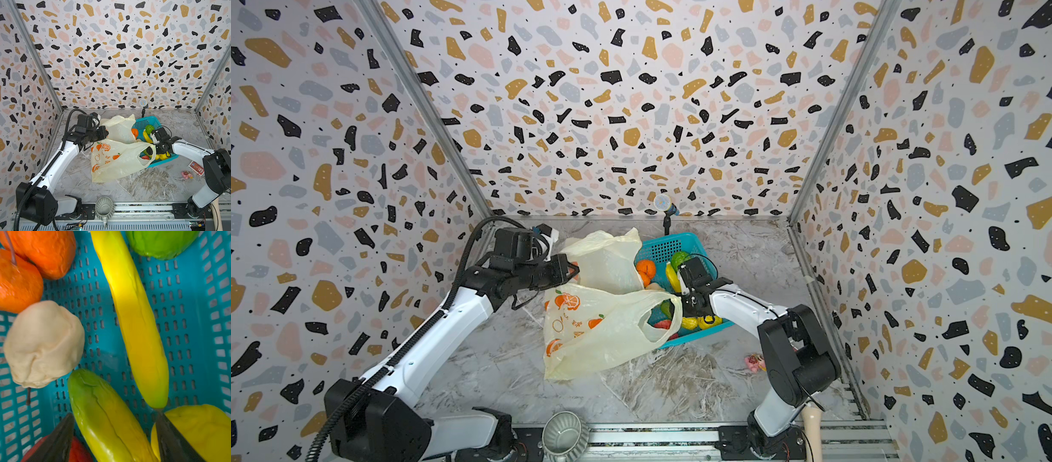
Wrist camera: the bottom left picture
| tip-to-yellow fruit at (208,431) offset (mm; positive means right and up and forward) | [65, 0, -9] |
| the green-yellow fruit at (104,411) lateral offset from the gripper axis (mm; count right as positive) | -7 |
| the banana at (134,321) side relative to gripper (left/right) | right |
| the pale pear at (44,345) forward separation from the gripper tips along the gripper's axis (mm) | 33 |
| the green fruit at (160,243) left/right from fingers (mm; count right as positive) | 40 |
